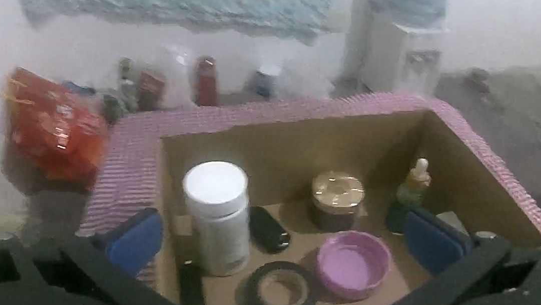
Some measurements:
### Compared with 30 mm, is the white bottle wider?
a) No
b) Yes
b

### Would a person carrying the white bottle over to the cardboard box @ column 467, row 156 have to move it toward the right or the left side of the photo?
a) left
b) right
b

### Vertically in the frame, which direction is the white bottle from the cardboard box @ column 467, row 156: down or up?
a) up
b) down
b

